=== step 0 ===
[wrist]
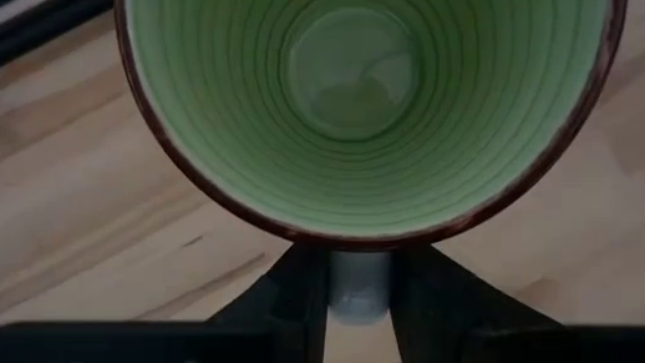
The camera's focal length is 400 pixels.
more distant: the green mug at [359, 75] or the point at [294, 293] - the green mug at [359, 75]
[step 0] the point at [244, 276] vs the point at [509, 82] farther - the point at [244, 276]
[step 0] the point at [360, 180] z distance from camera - 100 millimeters
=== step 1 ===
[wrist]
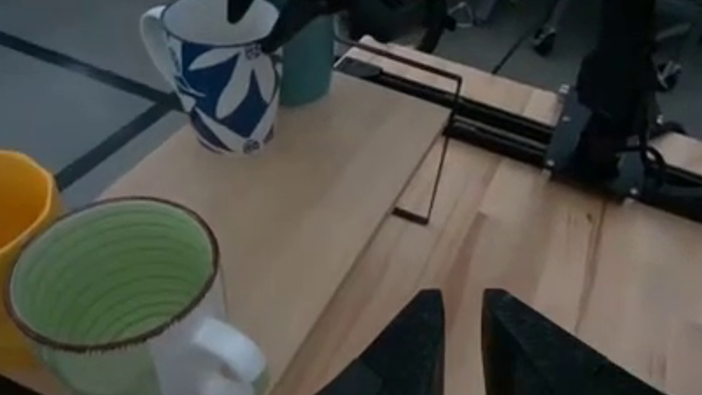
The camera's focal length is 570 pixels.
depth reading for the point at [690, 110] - 2310 millimeters
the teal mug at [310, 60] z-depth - 508 millimeters
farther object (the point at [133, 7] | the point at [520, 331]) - the point at [133, 7]
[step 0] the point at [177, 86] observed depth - 86 millimeters
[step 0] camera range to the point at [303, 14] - 127 millimeters
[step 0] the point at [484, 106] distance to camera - 93 millimeters
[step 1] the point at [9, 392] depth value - 297 millimeters
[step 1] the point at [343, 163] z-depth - 480 millimeters
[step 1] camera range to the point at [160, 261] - 300 millimeters
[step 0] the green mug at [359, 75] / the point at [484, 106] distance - 52 millimeters
